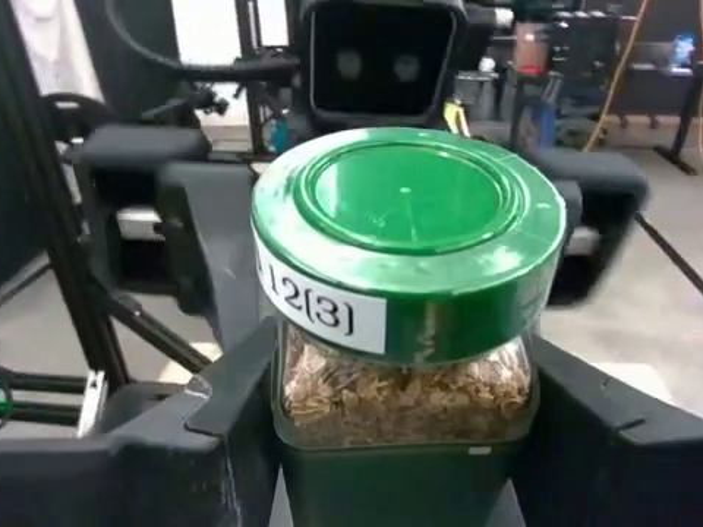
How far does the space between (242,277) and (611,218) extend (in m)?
0.13

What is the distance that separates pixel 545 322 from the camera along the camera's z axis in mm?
2218

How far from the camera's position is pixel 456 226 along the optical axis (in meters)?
0.07

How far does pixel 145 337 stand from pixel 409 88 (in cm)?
50.9

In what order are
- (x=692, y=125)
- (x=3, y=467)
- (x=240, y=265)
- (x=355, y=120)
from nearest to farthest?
(x=3, y=467), (x=240, y=265), (x=355, y=120), (x=692, y=125)

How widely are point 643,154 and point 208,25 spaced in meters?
3.96

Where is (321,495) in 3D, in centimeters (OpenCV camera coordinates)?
(-0.5, 4.1, 8.5)

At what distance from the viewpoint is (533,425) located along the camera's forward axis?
78mm

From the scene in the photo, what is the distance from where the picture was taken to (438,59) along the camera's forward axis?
0.507ft

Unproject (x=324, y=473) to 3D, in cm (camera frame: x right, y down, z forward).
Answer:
(-0.5, 3.6, 8.1)

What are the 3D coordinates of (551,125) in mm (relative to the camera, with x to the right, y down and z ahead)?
(1694, -1172, 4023)

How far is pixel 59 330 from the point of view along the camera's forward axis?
7.348ft

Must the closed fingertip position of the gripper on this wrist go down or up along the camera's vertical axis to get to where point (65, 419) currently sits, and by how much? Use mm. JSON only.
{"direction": "down", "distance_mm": 201}

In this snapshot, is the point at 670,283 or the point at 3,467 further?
the point at 670,283

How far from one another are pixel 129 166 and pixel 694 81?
488.4 centimetres

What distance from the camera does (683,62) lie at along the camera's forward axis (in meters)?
3.80

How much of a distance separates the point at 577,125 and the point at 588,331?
2.84 m

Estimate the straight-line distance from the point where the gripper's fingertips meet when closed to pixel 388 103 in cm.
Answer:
9.4

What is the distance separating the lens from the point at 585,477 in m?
0.07

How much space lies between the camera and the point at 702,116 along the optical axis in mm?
4119

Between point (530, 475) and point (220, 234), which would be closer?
point (530, 475)

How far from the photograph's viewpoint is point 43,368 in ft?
6.56

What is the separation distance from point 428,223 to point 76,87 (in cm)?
365.5

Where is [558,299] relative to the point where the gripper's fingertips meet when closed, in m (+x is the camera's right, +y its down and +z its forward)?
(0.072, -0.004, 0.080)

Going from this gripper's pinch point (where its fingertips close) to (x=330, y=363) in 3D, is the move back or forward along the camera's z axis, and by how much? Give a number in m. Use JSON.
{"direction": "back", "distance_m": 0.034}

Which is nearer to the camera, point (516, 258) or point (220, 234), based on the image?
point (516, 258)

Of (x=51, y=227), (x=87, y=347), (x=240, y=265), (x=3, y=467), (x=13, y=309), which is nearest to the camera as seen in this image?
(x=3, y=467)
